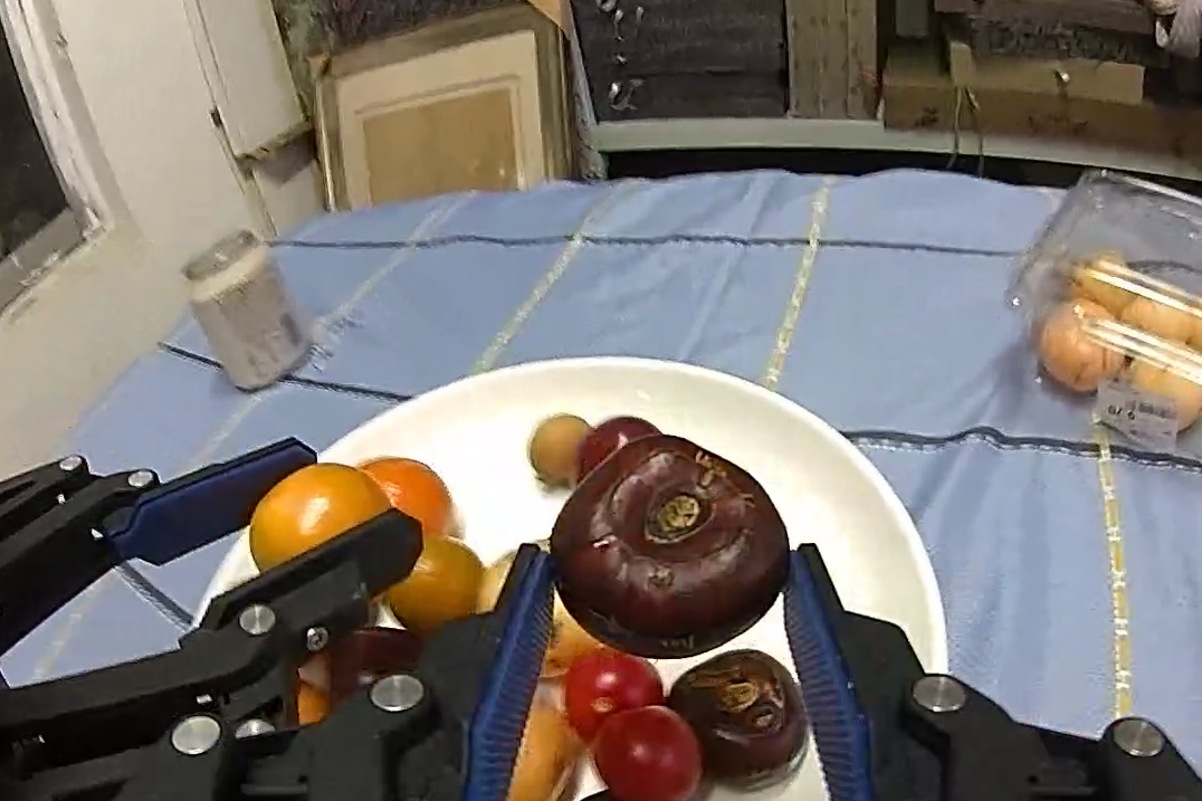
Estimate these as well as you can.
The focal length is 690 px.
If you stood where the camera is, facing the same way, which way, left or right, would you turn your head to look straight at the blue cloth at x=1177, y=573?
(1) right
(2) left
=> 1
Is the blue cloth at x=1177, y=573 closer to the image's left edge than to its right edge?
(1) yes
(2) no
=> 2
